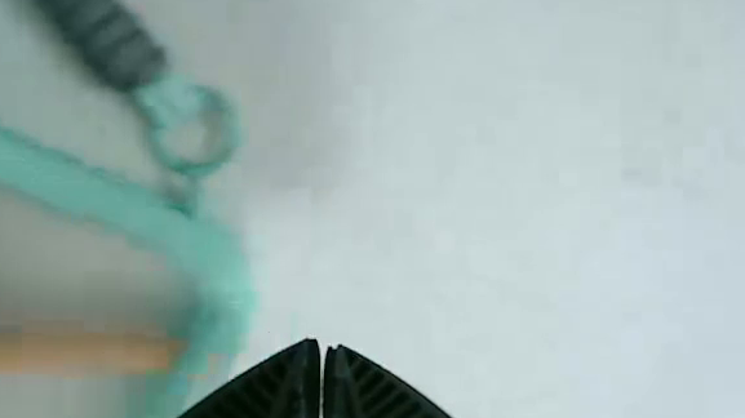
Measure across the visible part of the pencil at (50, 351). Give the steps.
Real span ≈ 1.2 cm
Opposite edges: (49, 374), (51, 332)
Apparent span = sqrt((51 - 49)^2 + (374 - 332)^2) = 42 px
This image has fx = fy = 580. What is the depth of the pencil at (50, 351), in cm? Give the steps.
Depth = focal length * real span / apparent span = 580 * 1.2 / 42 = 16.6 cm
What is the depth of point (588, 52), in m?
0.175
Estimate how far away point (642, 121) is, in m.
0.184
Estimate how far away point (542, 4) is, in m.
0.169
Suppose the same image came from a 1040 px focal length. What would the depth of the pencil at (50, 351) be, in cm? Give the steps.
Depth = focal length * real span / apparent span = 1040 * 1.2 / 42 = 29.7 cm
